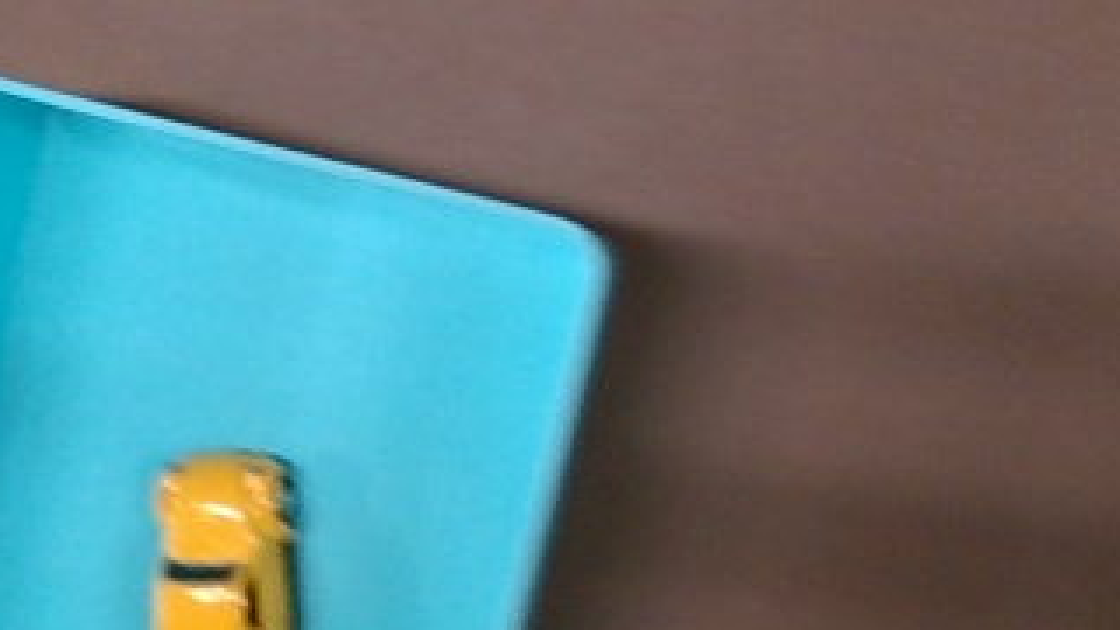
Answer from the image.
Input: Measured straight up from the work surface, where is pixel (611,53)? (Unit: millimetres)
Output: 0
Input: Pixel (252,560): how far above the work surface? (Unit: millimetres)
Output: 23
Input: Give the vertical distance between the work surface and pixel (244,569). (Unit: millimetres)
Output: 25
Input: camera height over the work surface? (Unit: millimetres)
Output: 471
